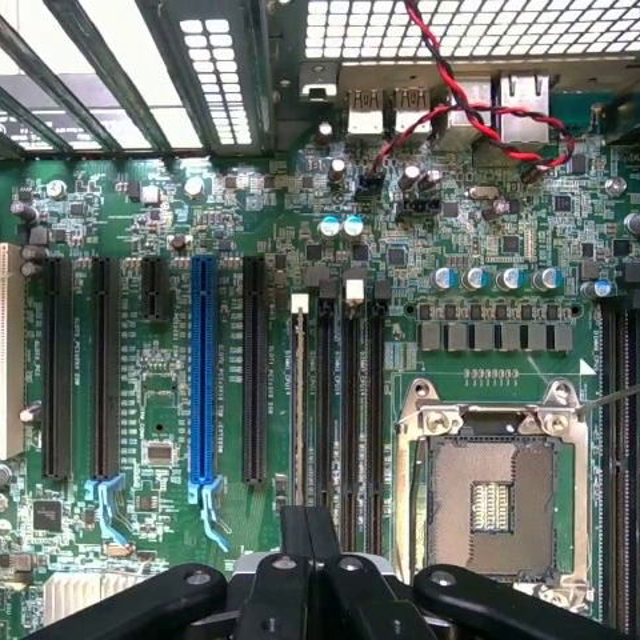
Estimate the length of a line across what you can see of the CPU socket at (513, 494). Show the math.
Physical span ~ 7.7 cm
Edge pixels: (395, 494), (588, 494)
Apparent span = 588 - 395 = 193 px
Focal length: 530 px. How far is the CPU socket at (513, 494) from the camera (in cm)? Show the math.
Distance from the camera = focal length * physical span / apparent span = 530 * 7.7 / 193 = 21.1 cm
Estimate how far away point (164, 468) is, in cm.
21.7
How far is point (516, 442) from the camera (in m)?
0.209
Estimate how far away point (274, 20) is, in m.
0.156
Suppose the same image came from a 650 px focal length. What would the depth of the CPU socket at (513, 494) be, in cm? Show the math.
Distance from the camera = focal length * physical span / apparent span = 650 * 7.7 / 193 = 25.9 cm
